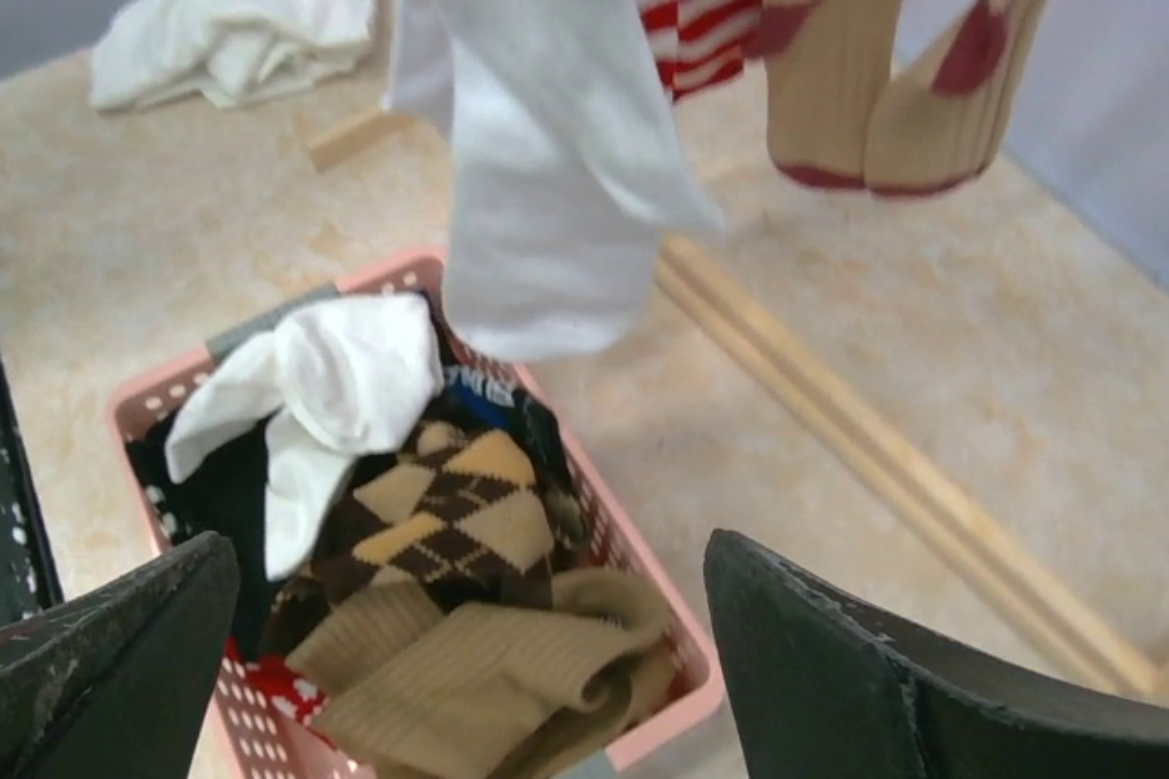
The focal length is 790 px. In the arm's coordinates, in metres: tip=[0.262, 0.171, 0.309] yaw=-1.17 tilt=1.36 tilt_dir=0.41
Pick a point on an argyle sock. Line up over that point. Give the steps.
Argyle sock: at (448, 509)
Where the gripper would land: (501, 734)
Error right in the picture ≈ -0.022 m
Error up in the picture ≈ 0.089 m
Picture right, in the arm's axes = (cos(yaw), sin(yaw)) = (cos(-1.17), sin(-1.17)) = (0.390, -0.921)
Picture up, in the arm's axes = (-sin(yaw), cos(yaw)) = (0.921, 0.390)
Move = error right × picture right + error up × picture up = -0.022 × (0.390, -0.921) + 0.089 × (0.921, 0.390) = (0.073, 0.055) m
New position = tip + move = (0.262, 0.171) + (0.073, 0.055) = (0.335, 0.226) m
Length of the move = √(0.073² + 0.055²) = 0.091 m
Lined up before moving (within 0.02 m)? 0.091 ≥ 0.02, so no
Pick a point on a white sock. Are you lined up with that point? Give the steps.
White sock: at (328, 388)
Where the gripper would land: (501, 734)
Error right in the picture ≈ -0.082 m
Error up in the picture ≈ 0.154 m
Picture right, in the arm's axes = (cos(yaw), sin(yaw)) = (cos(-1.17), sin(-1.17)) = (0.390, -0.921)
Picture up, in the arm's axes = (-sin(yaw), cos(yaw)) = (0.921, 0.390)
Move = error right × picture right + error up × picture up = -0.082 × (0.390, -0.921) + 0.154 × (0.921, 0.390) = (0.110, 0.136) m
New position = tip + move = (0.262, 0.171) + (0.110, 0.136) = (0.372, 0.307) m
Length of the move = √(0.110² + 0.136²) = 0.175 m
Lined up (within 0.02 m)? 0.175 ≥ 0.02, so no
